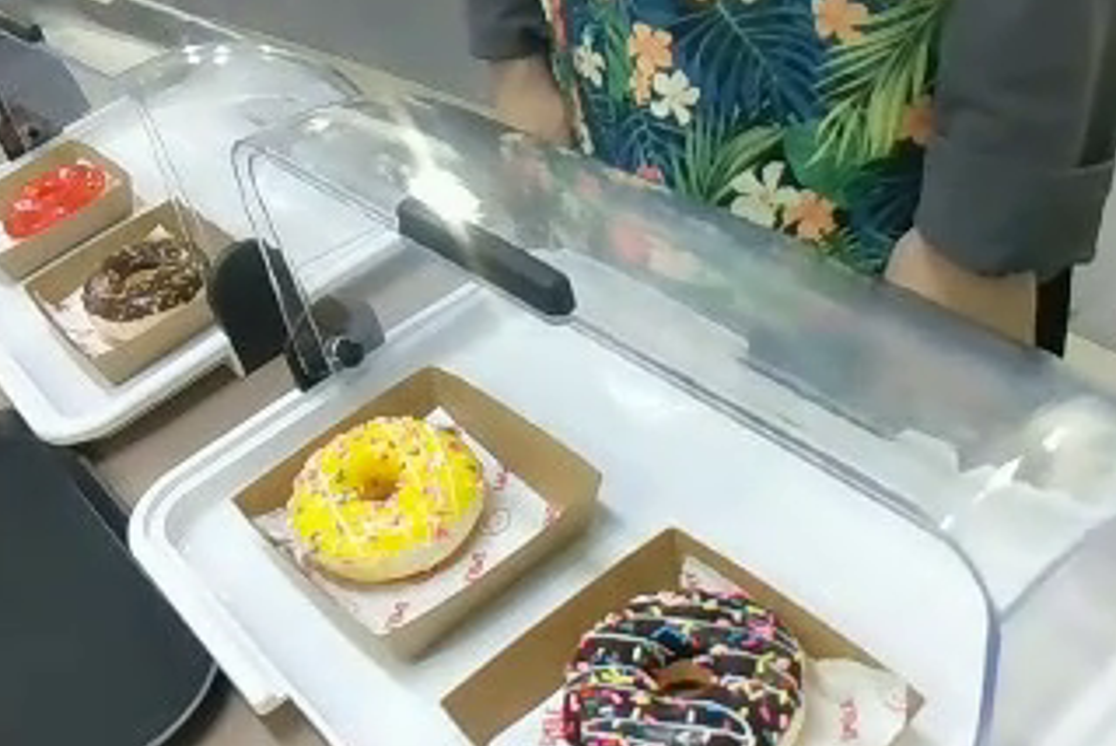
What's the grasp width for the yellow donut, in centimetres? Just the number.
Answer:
9.5
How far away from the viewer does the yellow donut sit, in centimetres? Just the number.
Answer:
59.9
